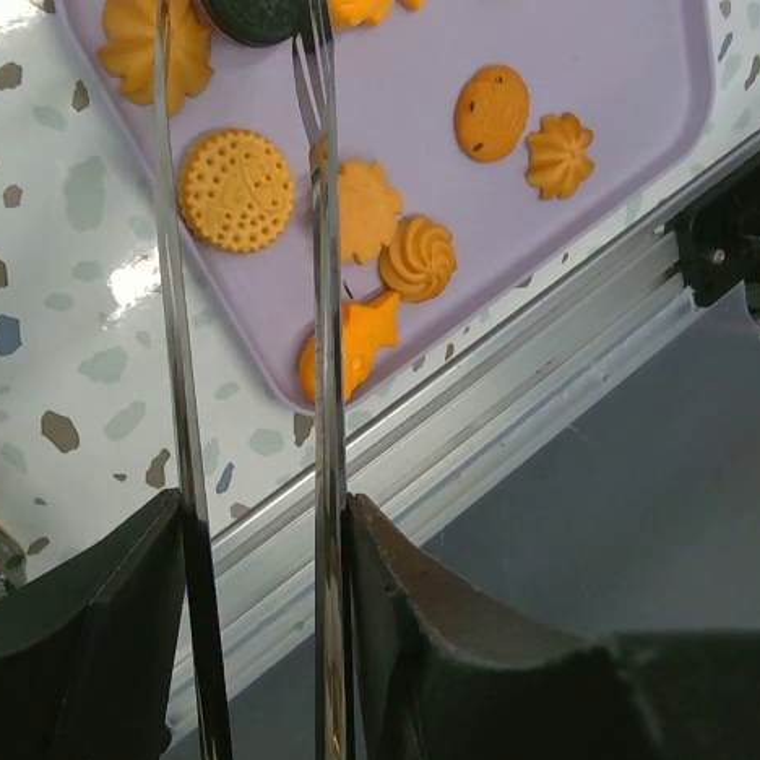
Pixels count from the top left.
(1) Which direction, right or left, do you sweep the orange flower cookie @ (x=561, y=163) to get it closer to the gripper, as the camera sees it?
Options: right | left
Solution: left
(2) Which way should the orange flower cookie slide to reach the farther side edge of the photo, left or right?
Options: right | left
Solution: left
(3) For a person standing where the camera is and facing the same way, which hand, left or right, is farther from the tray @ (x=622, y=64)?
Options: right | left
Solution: left
